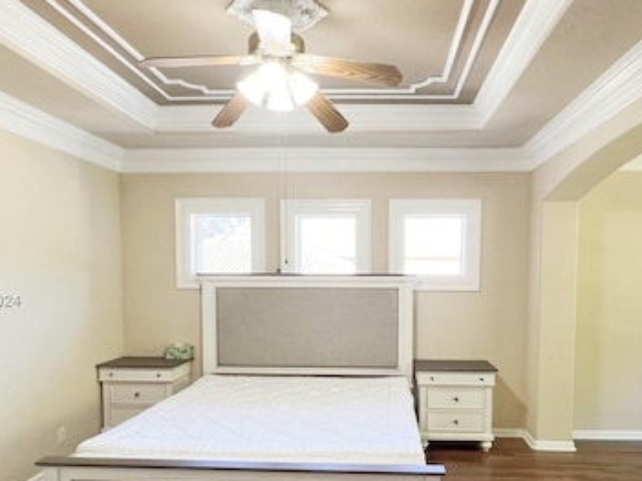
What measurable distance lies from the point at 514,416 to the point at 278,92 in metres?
3.54

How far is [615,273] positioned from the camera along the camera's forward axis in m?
4.15

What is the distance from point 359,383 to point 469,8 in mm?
2781

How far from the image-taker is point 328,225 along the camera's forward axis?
4.60 meters

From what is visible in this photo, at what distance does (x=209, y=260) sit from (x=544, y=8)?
3.52 meters

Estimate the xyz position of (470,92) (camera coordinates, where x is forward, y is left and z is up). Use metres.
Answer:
(3.49, -1.09, 1.03)

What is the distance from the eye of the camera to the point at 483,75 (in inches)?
125

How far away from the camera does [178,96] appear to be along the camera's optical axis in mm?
3886

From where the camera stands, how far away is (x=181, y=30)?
111 inches

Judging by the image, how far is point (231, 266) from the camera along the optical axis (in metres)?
4.72

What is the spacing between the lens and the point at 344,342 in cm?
430

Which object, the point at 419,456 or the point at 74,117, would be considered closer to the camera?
the point at 419,456

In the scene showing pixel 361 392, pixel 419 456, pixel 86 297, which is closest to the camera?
pixel 419 456

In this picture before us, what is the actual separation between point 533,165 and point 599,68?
1.73 m

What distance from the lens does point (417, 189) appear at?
4.48 m

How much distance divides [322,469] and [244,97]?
1.89 m

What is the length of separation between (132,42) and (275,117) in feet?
4.20

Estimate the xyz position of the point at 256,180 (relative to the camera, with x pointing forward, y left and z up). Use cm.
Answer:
(471, 56, 53)

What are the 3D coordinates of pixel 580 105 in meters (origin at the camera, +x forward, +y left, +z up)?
(3.08, -1.69, 0.86)

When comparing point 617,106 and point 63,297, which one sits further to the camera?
point 63,297

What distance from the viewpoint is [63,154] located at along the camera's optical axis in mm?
4121

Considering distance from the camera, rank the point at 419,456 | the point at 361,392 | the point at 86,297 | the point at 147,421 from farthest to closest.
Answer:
the point at 86,297 > the point at 361,392 > the point at 147,421 > the point at 419,456

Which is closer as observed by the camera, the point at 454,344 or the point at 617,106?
the point at 617,106
